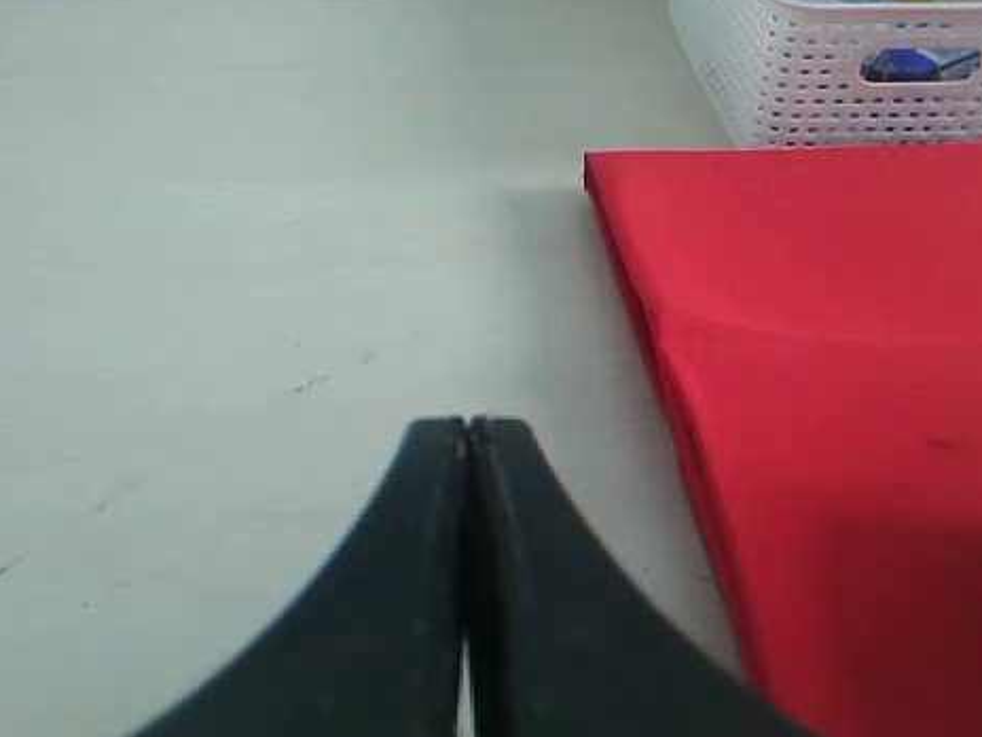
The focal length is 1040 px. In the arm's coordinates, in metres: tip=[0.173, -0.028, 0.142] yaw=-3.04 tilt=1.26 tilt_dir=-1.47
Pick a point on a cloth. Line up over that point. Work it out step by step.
Cloth: at (851, 306)
Going straight down, the gripper lands: below the picture
Gap right in the picture ~ 0.146 m
Gap up in the picture ~ 0.218 m
Picture right, in the arm's axes = (cos(yaw), sin(yaw)) = (cos(-3.04), sin(-3.04)) = (-0.995, -0.101)
Picture up, in the arm's axes = (-sin(yaw), cos(yaw)) = (0.101, -0.995)
Move = gap right * picture right + gap up * picture up = 0.146 * (-0.995, -0.101) + 0.218 * (0.101, -0.995) = (-0.123, -0.232) m
Target = tip + move = (0.173, -0.028) + (-0.123, -0.232) = (0.050, -0.260) m
Length of the move = sqrt((-0.123)**2 + (-0.232)**2) = 0.263 m
Lined up already (within 0.02 m)? 0.263 >= 0.02, so no
